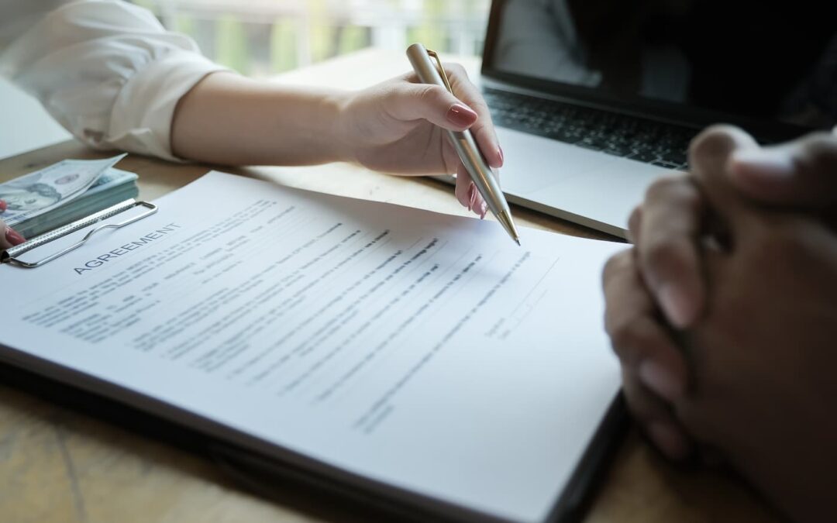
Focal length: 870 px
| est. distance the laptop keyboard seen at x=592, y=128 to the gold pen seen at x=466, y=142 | 194 mm |
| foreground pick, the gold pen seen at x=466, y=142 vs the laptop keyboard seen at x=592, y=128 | The gold pen |
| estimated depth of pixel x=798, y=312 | 305 mm |
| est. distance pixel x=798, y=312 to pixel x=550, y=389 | 101 mm |
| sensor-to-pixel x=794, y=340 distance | 305 mm |
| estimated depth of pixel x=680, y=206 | 331 mm |
